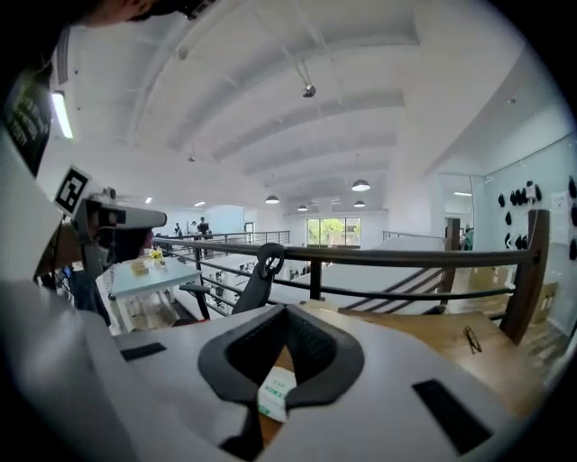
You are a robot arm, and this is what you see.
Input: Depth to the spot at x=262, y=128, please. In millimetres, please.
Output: 2932 mm from the camera.
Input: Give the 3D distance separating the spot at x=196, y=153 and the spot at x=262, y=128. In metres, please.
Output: I get 2.372 m.
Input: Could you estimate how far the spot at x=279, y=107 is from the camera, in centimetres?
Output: I'd say 230.1 cm.
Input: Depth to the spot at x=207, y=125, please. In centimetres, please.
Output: About 251.0 cm.
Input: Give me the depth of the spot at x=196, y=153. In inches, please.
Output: Estimated at 138.9 in.
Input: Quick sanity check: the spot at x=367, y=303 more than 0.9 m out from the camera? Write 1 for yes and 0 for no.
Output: 1
